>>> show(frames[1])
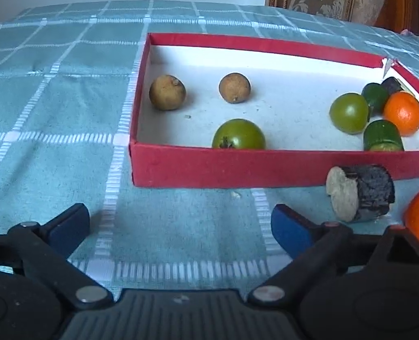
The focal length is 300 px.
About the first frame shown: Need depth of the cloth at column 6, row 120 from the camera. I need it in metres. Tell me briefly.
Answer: Somewhere near 0.211 m.
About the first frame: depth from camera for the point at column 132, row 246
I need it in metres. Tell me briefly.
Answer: Its depth is about 0.150 m.
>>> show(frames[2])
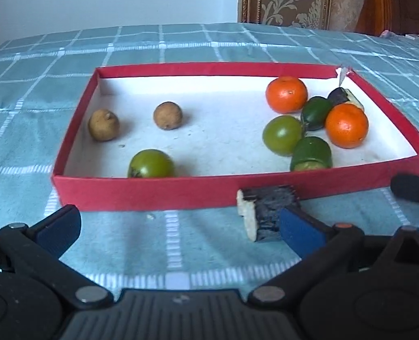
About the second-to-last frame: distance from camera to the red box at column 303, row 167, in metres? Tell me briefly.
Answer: 0.174 m or so.
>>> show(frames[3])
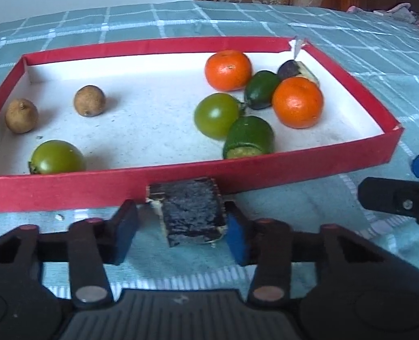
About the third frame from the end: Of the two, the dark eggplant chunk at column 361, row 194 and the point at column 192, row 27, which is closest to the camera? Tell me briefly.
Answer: The nearer one is the dark eggplant chunk at column 361, row 194.
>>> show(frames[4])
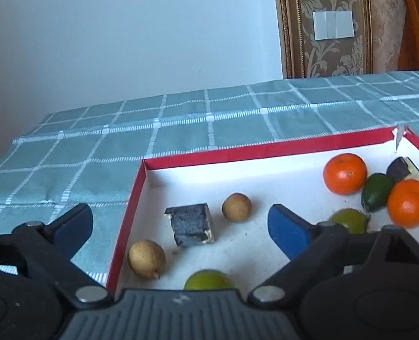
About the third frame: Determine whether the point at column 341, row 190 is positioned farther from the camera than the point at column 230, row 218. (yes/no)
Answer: yes
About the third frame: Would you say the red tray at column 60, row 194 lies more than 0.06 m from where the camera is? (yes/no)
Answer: yes
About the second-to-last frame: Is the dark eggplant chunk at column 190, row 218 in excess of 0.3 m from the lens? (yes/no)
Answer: no
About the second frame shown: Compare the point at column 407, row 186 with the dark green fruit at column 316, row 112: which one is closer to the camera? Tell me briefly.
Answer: That's the point at column 407, row 186.
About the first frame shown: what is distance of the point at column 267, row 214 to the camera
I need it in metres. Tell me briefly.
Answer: The camera is 0.176 m from the point at column 267, row 214.
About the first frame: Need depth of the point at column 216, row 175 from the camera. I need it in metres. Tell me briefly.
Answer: 0.174 m from the camera.
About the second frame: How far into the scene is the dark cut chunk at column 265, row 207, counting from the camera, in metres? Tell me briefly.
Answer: It's roughly 0.174 m from the lens.
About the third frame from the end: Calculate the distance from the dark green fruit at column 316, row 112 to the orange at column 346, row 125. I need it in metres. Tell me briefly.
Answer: Roughly 0.037 m.
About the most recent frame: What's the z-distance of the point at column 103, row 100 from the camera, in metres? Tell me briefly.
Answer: 0.802 m, roughly.
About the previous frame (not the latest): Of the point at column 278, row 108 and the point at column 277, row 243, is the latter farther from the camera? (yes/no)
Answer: no
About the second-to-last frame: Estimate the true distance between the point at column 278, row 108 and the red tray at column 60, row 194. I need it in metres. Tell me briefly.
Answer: About 0.171 m.
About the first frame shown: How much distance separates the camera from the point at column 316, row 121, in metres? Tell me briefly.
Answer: 0.252 m or so.
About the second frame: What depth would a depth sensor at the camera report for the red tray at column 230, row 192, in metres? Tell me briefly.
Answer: Maybe 0.196 m.
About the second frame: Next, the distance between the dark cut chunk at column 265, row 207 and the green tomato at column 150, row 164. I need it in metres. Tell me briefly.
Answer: Roughly 0.077 m in a straight line.
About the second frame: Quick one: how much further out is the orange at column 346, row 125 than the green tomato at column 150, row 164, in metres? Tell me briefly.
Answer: My estimate is 0.062 m.
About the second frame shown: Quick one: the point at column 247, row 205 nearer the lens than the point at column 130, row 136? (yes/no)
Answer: yes
